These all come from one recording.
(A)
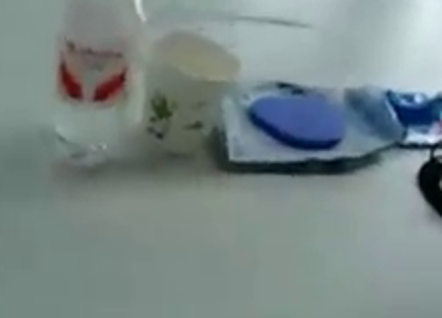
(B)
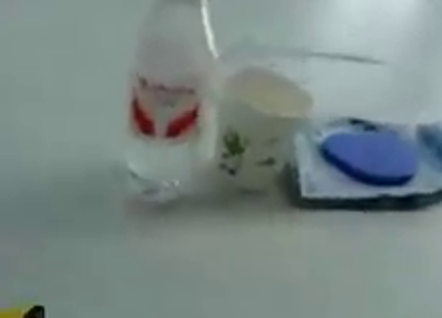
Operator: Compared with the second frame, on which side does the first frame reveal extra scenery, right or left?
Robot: right
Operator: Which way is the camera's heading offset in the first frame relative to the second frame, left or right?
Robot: right
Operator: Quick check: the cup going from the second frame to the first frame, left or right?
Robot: left
